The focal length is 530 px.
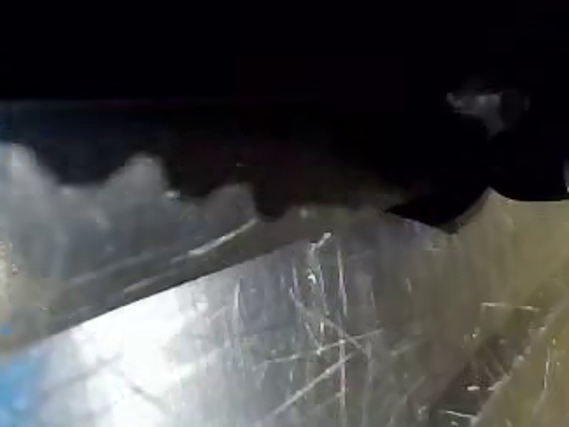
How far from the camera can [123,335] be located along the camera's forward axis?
0.292ft

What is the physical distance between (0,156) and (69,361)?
3.5 cm

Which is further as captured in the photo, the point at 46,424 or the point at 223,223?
the point at 223,223

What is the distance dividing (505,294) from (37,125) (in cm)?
10.6

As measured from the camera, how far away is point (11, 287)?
0.085 m

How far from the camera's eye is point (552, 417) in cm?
11.7

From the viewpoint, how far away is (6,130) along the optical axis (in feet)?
0.314

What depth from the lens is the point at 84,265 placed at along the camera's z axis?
91 millimetres

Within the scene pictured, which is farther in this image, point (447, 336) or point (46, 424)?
point (447, 336)

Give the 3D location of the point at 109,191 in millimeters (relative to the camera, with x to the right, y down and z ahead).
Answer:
(-31, -4, 100)

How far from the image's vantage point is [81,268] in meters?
0.091

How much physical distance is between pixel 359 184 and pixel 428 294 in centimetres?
2.9

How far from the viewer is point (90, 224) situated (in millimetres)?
95

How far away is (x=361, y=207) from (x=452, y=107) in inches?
1.13

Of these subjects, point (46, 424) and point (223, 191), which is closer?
point (46, 424)

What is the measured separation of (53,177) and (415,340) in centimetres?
7.3

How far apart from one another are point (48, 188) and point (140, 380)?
0.035 m

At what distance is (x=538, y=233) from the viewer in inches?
5.56

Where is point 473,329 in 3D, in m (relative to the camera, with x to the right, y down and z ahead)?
(0.042, 0.027, 0.114)

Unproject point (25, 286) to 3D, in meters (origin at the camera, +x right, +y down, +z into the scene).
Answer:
(-0.038, 0.011, 0.086)

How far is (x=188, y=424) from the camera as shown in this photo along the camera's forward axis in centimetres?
8.8
